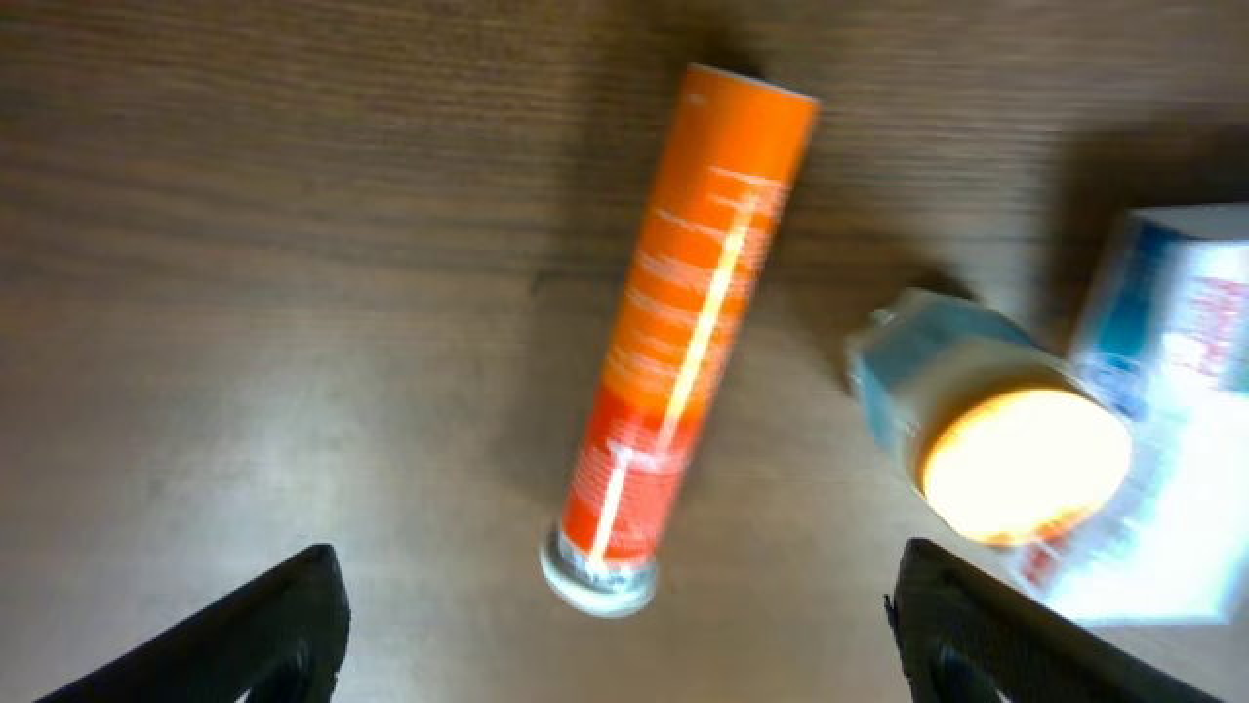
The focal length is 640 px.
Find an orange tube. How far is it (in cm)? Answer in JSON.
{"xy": [744, 120], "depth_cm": 11.9}
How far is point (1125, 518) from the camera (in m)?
0.165
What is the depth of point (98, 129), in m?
0.146
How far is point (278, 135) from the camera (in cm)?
14.7
